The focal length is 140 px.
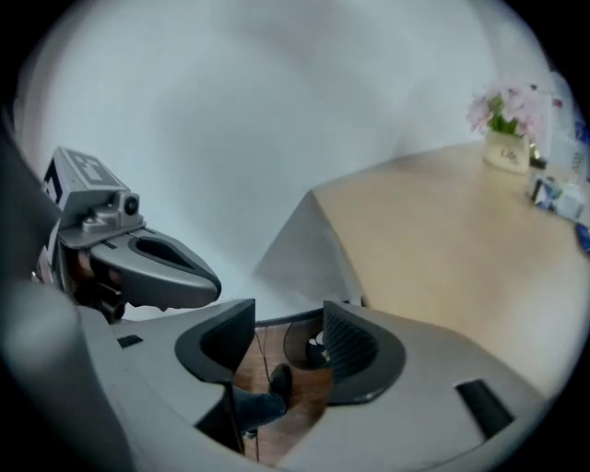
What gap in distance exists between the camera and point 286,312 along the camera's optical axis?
28.30 inches

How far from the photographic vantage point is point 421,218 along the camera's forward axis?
14.4 centimetres

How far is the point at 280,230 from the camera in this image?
42.1 cm

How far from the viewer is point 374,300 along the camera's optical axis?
0.107 meters

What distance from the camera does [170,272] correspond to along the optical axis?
8.1cm

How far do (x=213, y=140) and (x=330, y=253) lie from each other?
0.486 m

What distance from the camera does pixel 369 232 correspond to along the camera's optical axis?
167 mm

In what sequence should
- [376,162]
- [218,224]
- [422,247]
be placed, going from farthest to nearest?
[218,224] → [376,162] → [422,247]

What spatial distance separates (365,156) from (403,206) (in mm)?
212

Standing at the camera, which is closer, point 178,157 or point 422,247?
point 422,247

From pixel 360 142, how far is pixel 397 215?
0.238m

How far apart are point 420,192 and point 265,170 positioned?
12.94 inches

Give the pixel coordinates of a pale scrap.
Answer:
[320, 336]

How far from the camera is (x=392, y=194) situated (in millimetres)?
205

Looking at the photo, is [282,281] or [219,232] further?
[282,281]

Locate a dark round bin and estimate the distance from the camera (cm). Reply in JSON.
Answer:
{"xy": [295, 348], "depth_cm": 67.6}

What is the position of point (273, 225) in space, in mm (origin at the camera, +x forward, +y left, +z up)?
(411, 59, 29)

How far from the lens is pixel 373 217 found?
0.606 feet

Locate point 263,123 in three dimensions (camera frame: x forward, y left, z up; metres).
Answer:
(0.263, 0.068, 0.252)
